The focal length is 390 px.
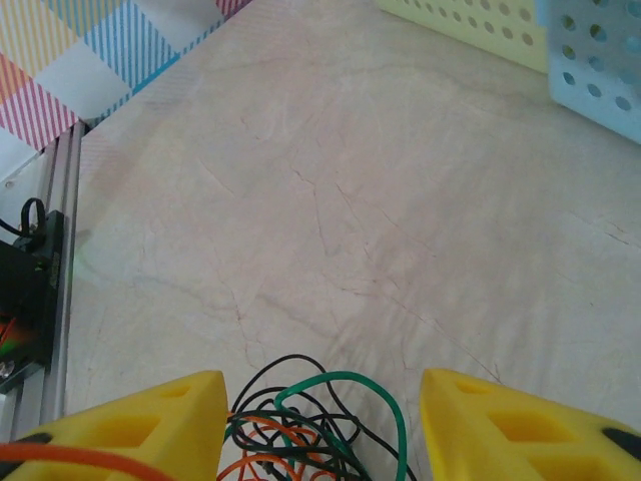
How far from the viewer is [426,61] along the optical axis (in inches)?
11.24

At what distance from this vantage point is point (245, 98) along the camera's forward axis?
381 millimetres

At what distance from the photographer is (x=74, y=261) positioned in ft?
1.23

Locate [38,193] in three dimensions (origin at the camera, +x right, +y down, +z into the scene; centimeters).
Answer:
(-36.0, -6.2, 50.7)

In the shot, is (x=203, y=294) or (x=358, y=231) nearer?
(x=358, y=231)

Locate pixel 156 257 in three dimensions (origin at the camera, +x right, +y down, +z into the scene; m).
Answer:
(-0.128, 0.012, 0.317)

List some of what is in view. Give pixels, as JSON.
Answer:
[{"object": "cables", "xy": [311, 432]}, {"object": "orange strand", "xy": [60, 456]}]

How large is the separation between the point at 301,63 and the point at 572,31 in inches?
9.72

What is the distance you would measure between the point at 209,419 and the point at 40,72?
2.057 ft

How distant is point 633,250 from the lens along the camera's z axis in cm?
16.3

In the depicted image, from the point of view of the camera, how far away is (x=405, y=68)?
0.960 feet

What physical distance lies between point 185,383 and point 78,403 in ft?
0.81

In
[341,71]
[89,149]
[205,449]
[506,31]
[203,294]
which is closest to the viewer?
[205,449]

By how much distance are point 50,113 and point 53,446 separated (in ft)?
2.13

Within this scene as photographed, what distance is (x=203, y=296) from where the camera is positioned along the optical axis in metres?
0.27

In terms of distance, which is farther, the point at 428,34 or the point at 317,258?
the point at 428,34

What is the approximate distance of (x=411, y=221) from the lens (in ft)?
0.73

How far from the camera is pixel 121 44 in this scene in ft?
1.77
